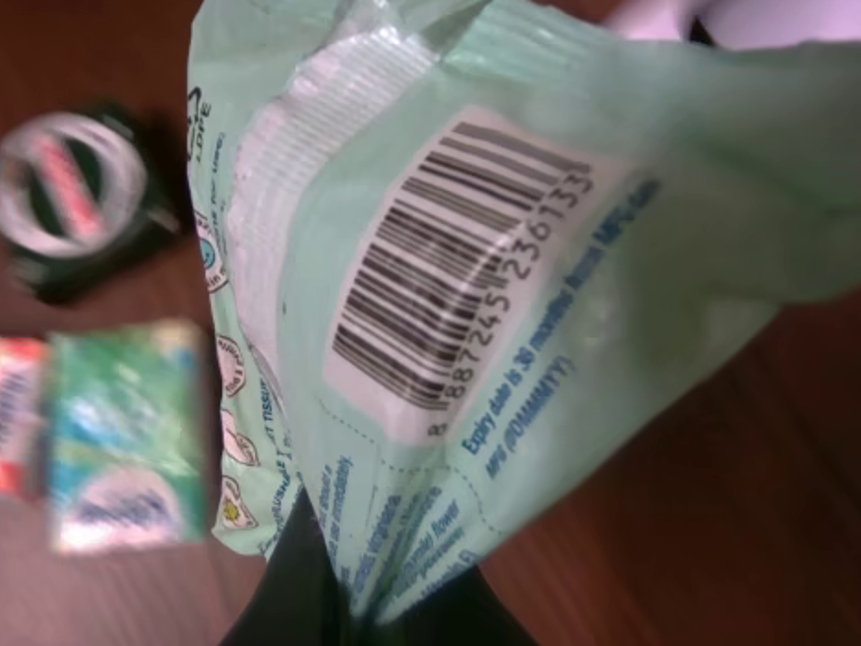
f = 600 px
Which way would you flick the teal packet at (123, 371), right or left from the camera's view, to widen its gap to the barcode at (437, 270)? Answer: left
Reading the image from its right edge, does the teal packet at (123, 371) come later than the barcode? Answer: yes
Would the lens need a longer focus distance for the barcode than for the teal packet at (123, 371)? Answer: no
If a torch held at the camera lights two identical objects, which ends up lit more strongly, the teal packet at (123, 371) or the barcode? Answer: the barcode
Using the usual image convention with the origin at the top-left corner, which has a greater row index: the teal packet at (123, 371) or the barcode? Answer: the teal packet
Which of the barcode or the teal packet at (123, 371) would a wiper moving downward from the image's top border reach sooner? Answer: the barcode
